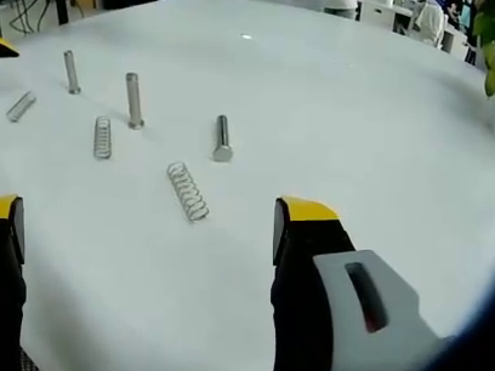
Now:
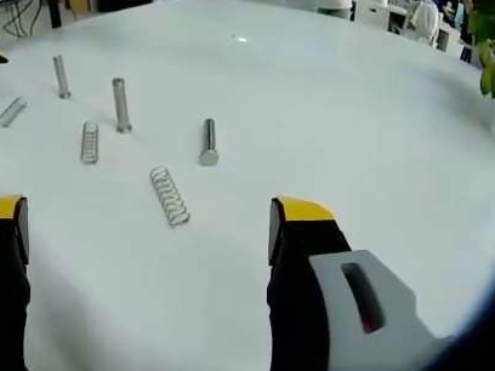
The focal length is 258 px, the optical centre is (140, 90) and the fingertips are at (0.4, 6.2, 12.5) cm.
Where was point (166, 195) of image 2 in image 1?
[185, 190]
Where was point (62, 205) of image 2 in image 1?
[74, 201]
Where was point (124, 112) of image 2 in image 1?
[137, 107]
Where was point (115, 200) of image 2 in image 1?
[130, 196]
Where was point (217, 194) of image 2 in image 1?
[232, 190]
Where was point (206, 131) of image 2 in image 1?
[219, 127]
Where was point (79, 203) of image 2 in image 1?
[92, 199]
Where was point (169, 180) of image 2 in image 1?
[186, 175]
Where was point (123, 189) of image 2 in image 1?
[137, 185]
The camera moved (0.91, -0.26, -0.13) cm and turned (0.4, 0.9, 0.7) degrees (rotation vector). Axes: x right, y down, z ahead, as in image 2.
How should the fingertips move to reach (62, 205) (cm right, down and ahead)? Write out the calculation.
Match in image 1: (74, 201)
Lens distortion: too large to triangulate
Depth ≈ 18.7 cm
Right of the camera ≈ -6.3 cm
Down from the camera ≈ 9.3 cm
From the fingertips = (right, down, depth) - fingertips = (-6.3, 9.3, 18.7) - (0.4, 6.2, 12.5) = (-6.7, 3.1, 6.2) cm
Would the fingertips close on that exact spot? no
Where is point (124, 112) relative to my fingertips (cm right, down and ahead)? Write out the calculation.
Match in image 1: (137, 107)
Lens distortion: small
Corrected for the turn = (137, 107) rotated by (-0.4, -0.9, -0.7) degrees = (133, 109)
Parallax in x = 133 - 124 = 9 px, too small to triangulate
Depth ≈ 26.0 cm
Right of the camera = (x - centre x) * depth / focal length = (124 - 140) * 26.0 / 258 = -1.6 cm
Down from the camera = (y - centre y) * depth / focal length = (112 - 90) * 26.0 / 258 = 2.2 cm
From the fingertips = (right, down, depth) - fingertips = (-1.6, 2.2, 26.0) - (0.4, 6.2, 12.5) = (-2.0, -4.0, 13.5) cm
Would the fingertips close on that exact spot? no
